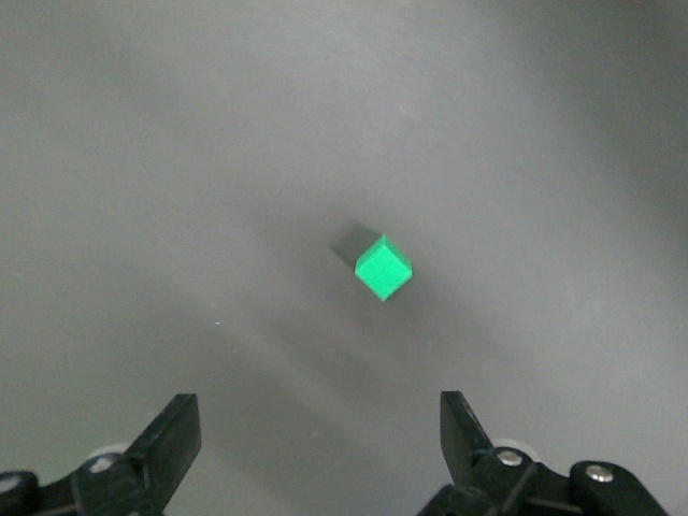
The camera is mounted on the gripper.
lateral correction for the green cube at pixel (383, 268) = right
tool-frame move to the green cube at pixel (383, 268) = 0.040 m to the right, 0.041 m up and 0.190 m forward
